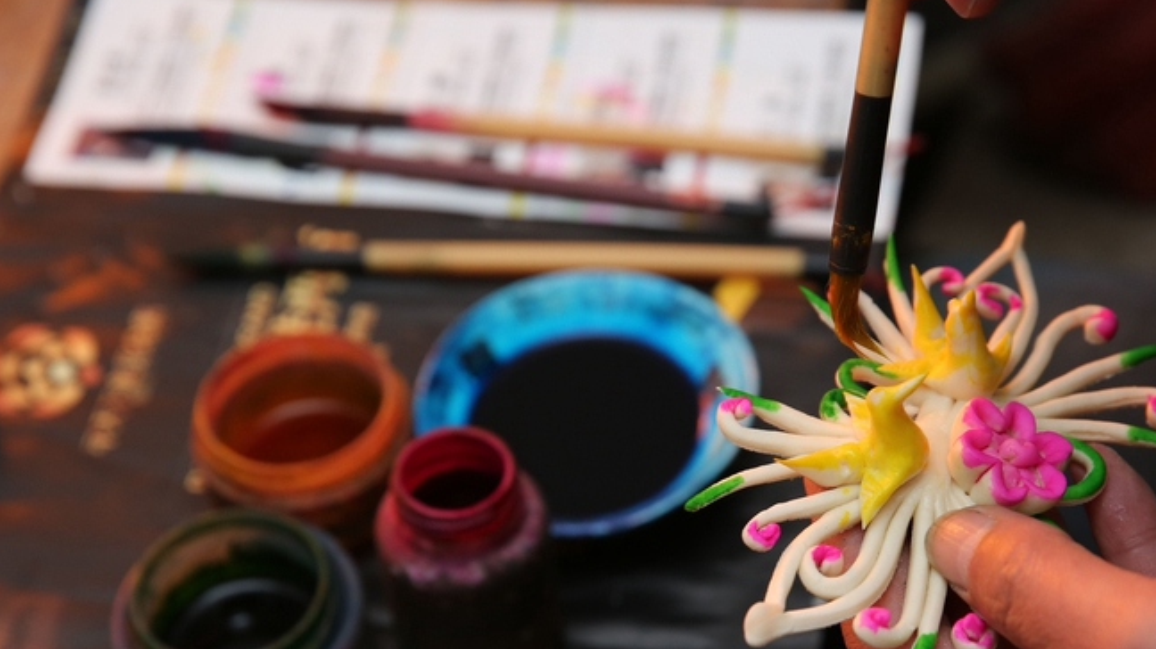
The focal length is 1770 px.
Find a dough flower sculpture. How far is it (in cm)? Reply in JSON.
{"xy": [932, 448], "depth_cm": 37.1}
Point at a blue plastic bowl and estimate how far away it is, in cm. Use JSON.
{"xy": [596, 320], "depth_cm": 48.7}
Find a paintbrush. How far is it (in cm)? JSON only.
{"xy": [439, 170], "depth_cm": 53.8}
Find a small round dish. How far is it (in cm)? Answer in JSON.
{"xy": [593, 391], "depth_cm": 47.6}
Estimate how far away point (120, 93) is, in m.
0.568
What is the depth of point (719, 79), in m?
0.558
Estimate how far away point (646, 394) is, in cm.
47.2
